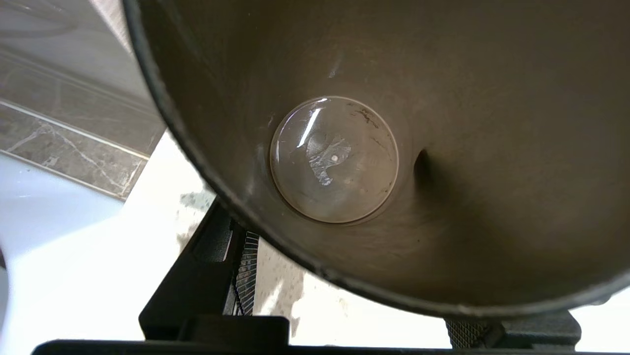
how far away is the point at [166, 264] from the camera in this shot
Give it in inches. 9.9 inches
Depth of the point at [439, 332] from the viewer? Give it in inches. 10.2 inches
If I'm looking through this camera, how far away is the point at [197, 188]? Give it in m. 0.268 meters
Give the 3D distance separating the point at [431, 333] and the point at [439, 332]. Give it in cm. 0.6 centimeters
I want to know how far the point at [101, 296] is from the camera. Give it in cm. 23.9 centimeters
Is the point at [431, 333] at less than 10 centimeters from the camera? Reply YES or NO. NO
